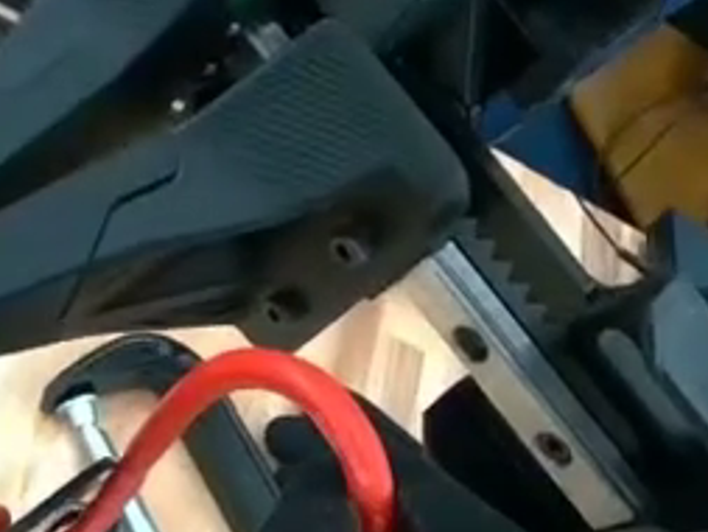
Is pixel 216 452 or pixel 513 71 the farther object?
pixel 216 452

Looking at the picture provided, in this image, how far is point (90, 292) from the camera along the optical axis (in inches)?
4.40

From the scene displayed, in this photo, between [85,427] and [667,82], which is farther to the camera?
[667,82]

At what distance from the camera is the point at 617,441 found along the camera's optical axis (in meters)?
0.139

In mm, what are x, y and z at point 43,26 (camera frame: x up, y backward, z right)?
(30, -114, -40)

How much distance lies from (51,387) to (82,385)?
1.4cm

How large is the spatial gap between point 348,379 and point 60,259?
1.271 feet

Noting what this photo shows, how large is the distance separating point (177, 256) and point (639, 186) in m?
1.254

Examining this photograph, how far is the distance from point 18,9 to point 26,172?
46.7cm

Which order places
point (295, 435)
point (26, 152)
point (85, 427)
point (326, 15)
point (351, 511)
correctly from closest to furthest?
point (351, 511)
point (26, 152)
point (326, 15)
point (85, 427)
point (295, 435)

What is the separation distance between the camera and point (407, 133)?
0.114m

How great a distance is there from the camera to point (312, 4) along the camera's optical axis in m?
0.132

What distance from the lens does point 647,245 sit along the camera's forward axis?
689 millimetres

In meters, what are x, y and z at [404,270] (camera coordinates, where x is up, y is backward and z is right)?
(-0.001, -0.126, 0.006)

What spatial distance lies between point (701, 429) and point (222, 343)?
362mm

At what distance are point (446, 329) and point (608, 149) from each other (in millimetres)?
1236

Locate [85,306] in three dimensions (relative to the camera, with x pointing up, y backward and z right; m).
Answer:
(-0.005, -0.114, -0.035)

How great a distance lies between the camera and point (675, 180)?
1.279 meters

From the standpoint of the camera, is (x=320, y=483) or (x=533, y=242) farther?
(x=533, y=242)

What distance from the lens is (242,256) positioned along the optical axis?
13.8 centimetres

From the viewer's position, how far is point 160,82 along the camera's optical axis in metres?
0.126

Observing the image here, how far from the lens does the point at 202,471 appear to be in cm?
40.6

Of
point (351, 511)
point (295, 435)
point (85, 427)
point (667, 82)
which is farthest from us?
point (667, 82)
